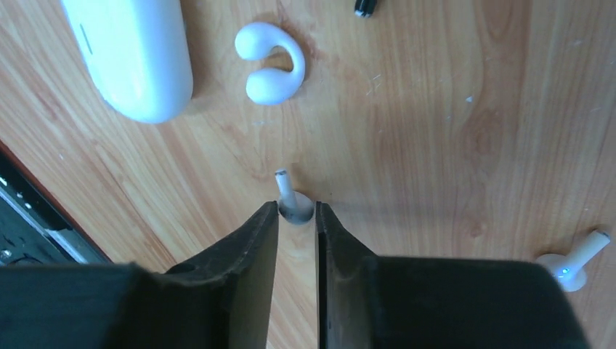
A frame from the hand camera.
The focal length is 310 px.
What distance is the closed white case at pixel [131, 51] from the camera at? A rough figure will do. Around 10cm
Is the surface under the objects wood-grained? Yes, the surface has a visible wood grain.
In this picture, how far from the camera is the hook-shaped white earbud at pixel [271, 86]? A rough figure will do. Around 11cm
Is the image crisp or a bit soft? A bit soft
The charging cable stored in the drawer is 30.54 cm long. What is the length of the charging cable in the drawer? 30.54 cm
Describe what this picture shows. A dark gripper is positioned at a small white stemmed piece on a wooden surface, with a rounded white case, a curved white piece and a few other small items around it.
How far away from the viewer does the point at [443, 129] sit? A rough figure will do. Around 12cm
